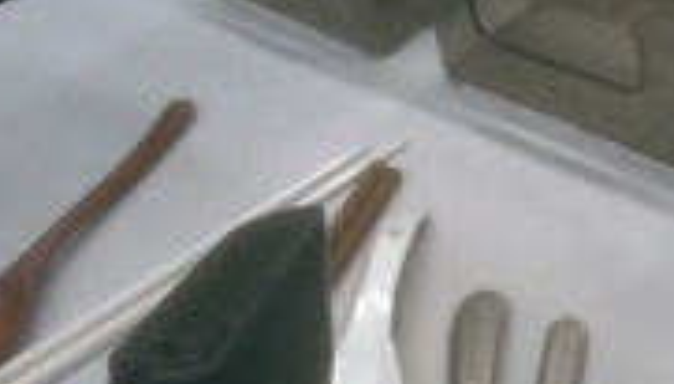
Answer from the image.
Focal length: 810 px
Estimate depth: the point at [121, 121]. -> From the look of it, the point at [121, 121] is 43.0 cm from the camera.
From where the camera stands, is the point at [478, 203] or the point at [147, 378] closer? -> From the camera's viewpoint, the closer of the point at [478, 203] and the point at [147, 378] is the point at [147, 378].
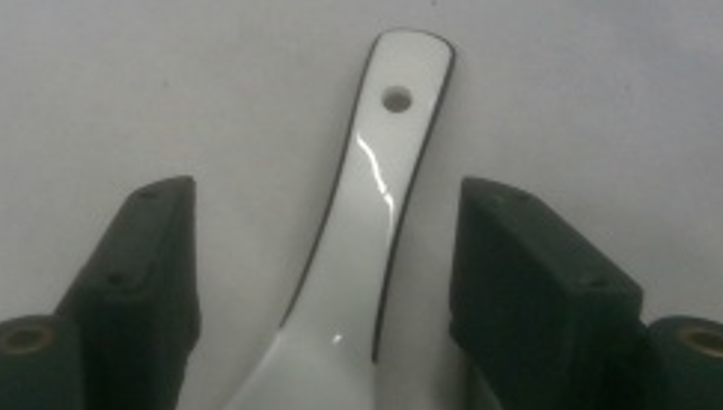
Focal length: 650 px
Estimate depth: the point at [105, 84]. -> From the look of it, the point at [105, 84] is 14.4 cm from the camera.
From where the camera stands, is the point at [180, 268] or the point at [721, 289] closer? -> From the camera's viewpoint, the closer of the point at [180, 268] and the point at [721, 289] is the point at [180, 268].
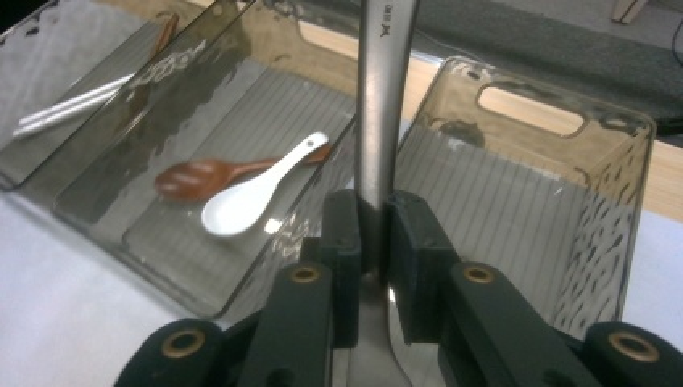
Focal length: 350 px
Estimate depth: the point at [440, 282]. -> From the look of it, the point at [440, 282] is 7.2 cm from the camera.
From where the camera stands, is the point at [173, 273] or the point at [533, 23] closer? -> From the camera's viewpoint, the closer of the point at [173, 273] and the point at [533, 23] is the point at [173, 273].
